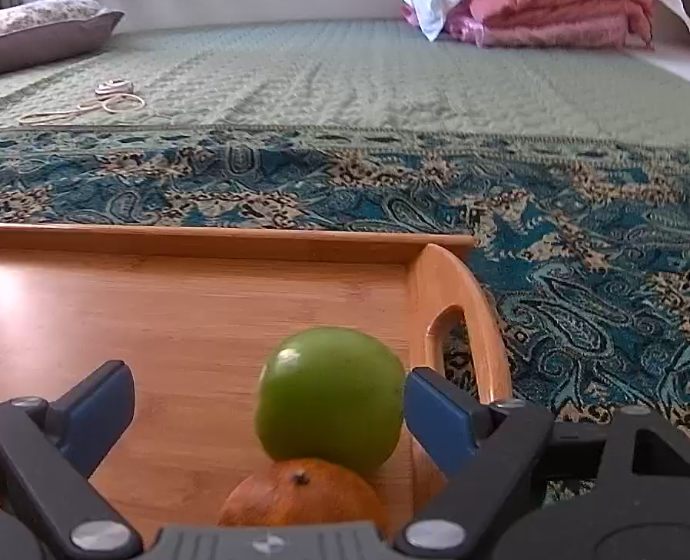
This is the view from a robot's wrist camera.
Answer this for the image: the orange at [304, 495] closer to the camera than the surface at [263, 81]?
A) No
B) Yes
B) Yes
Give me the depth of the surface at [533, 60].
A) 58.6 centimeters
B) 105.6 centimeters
B) 105.6 centimeters
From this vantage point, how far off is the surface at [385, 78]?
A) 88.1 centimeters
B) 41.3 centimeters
A) 88.1 centimeters
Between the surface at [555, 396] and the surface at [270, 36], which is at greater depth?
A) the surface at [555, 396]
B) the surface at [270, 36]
B) the surface at [270, 36]
